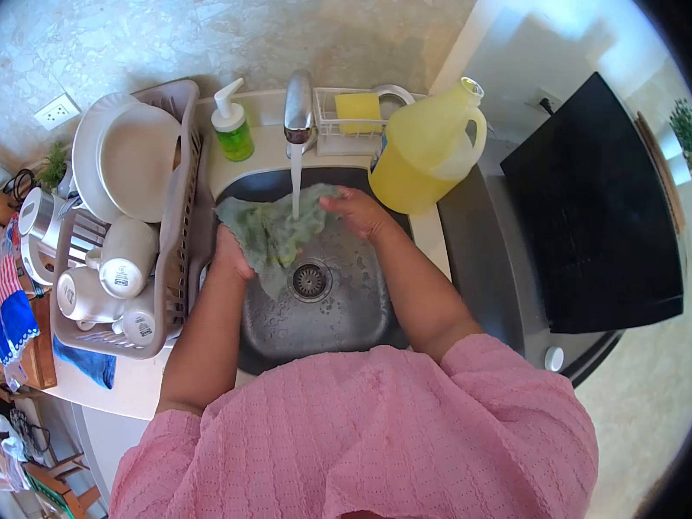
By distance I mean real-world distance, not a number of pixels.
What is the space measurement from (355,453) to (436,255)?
0.41 m

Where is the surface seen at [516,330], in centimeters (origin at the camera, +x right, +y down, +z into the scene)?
(26.3, 10.7, 33.6)

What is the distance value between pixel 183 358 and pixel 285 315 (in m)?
0.36

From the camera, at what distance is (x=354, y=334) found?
25.35 inches

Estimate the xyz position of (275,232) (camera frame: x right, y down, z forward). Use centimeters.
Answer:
(-11.0, -4.2, 40.6)

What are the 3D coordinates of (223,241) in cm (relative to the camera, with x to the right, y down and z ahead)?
(-17.4, -2.5, 35.2)

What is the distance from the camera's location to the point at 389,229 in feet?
1.39

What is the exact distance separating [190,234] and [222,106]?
21.8 cm

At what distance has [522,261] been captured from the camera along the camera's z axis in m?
0.35

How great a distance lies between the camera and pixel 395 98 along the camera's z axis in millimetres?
461

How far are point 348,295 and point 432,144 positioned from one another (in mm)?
442

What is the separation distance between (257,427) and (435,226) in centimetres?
45.9

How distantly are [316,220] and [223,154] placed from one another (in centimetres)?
25.1

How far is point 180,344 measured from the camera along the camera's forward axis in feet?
0.94

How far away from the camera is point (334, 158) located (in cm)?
49.9

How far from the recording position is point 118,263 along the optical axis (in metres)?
0.23

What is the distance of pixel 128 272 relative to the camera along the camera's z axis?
9.52 inches

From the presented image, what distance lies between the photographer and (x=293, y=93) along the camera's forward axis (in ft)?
0.73
